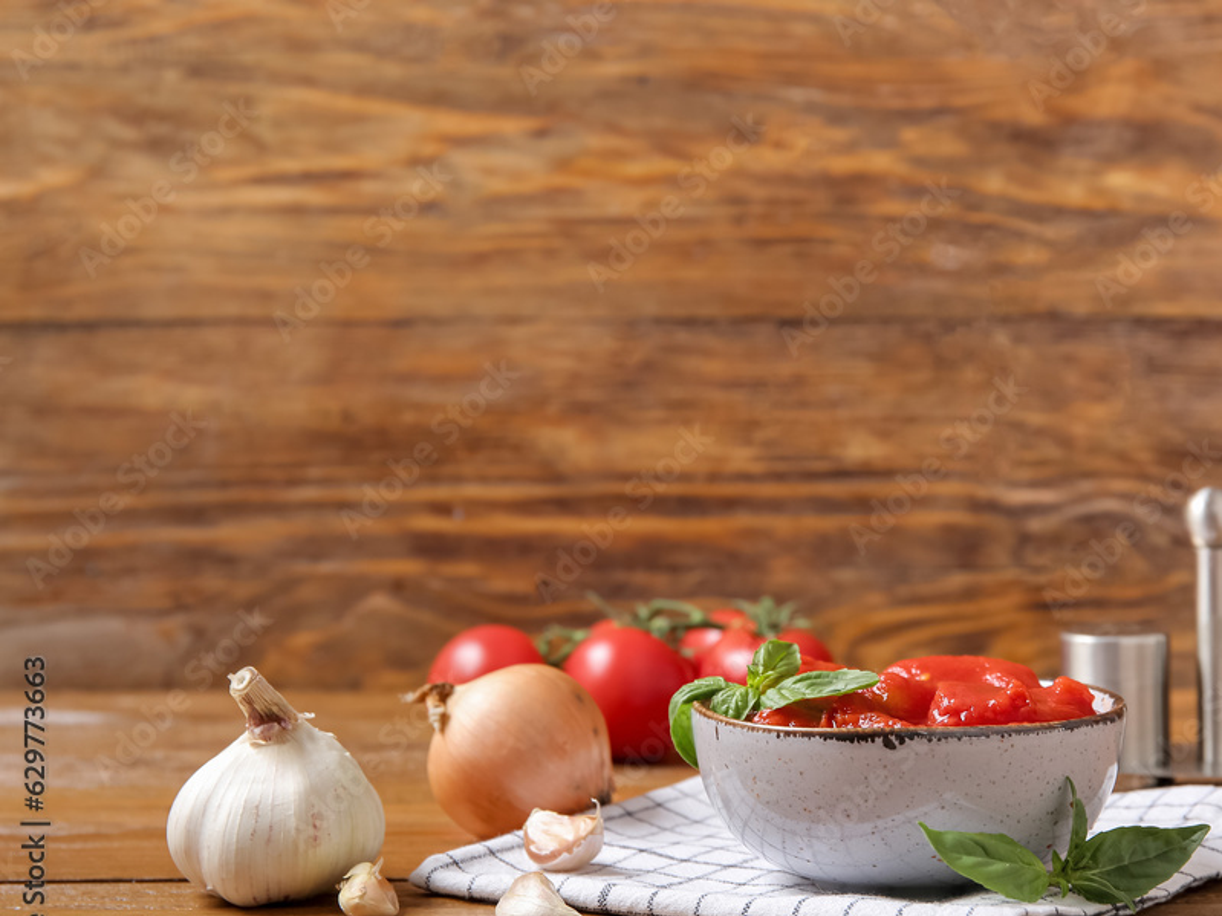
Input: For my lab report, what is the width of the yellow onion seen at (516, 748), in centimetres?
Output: My estimate is 6.2 cm.
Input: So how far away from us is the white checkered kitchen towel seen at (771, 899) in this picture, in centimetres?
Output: About 61.6 cm.
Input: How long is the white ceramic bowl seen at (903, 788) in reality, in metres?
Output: Around 0.118 m long.
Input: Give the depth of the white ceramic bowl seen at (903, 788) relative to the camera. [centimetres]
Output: Estimated at 60.1 cm.
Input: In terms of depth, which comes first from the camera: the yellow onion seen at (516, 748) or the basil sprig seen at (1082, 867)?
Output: Going with the basil sprig.
